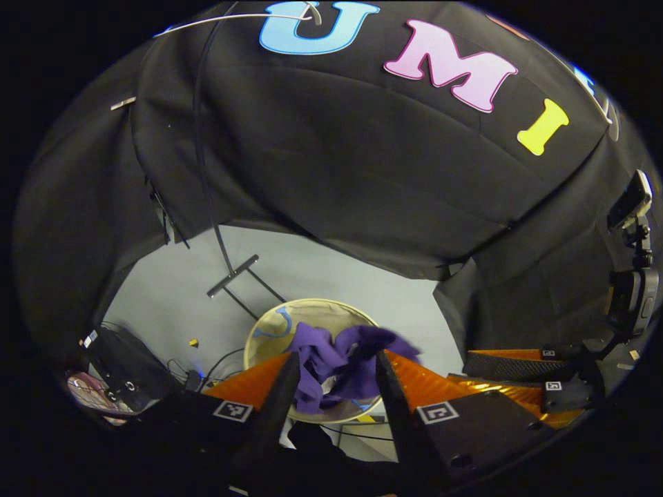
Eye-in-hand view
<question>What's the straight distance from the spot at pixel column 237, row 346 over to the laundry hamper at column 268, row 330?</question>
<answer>0.336 m</answer>
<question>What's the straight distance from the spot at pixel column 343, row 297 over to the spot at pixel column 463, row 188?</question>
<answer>0.657 m</answer>
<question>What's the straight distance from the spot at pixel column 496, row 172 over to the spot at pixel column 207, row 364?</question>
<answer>1.222 m</answer>
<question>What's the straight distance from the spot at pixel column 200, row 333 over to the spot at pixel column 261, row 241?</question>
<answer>0.541 m</answer>
